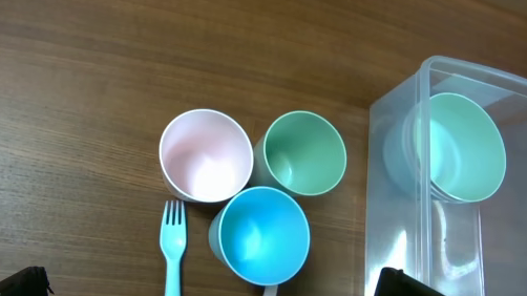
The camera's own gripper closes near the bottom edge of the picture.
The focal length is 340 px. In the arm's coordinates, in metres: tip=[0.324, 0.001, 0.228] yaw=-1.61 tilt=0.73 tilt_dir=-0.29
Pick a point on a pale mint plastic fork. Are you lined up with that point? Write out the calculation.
Pale mint plastic fork: pixel (174, 232)
Where the gripper would land, going straight down: (158, 260)
Error right in the image ≈ 0.015 m
Error up in the image ≈ 0.027 m
Image right, in the arm's axes = (cos(yaw), sin(yaw)) = (cos(-1.61), sin(-1.61)) = (-0.039, -0.999)
Image up, in the arm's axes = (-sin(yaw), cos(yaw)) = (0.999, -0.039)
Move = error right * image right + error up * image up = 0.015 * (-0.039, -0.999) + 0.027 * (0.999, -0.039) = (0.026, -0.016) m
New position = tip + move = (0.324, 0.001) + (0.026, -0.016) = (0.350, -0.015) m
Distance to move = sqrt(0.026^2 + (-0.016)^2) = 0.031 m
Lined up (within 0.02 m)? 0.031 >= 0.02, so no
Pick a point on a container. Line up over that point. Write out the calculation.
Container: pixel (461, 246)
Where the gripper would land, going straight down: (158, 260)
Error right in the image ≈ 0.361 m
Error up in the image ≈ 0.016 m
Image right, in the arm's axes = (cos(yaw), sin(yaw)) = (cos(-1.61), sin(-1.61)) = (-0.039, -0.999)
Image up, in the arm's axes = (-sin(yaw), cos(yaw)) = (0.999, -0.039)
Move = error right * image right + error up * image up = 0.361 * (-0.039, -0.999) + 0.016 * (0.999, -0.039) = (0.002, -0.361) m
New position = tip + move = (0.324, 0.001) + (0.002, -0.361) = (0.326, -0.360) m
Distance to move = sqrt(0.002^2 + (-0.361)^2) = 0.361 m
Lined up already (within 0.02 m)? 0.361 >= 0.02, so no
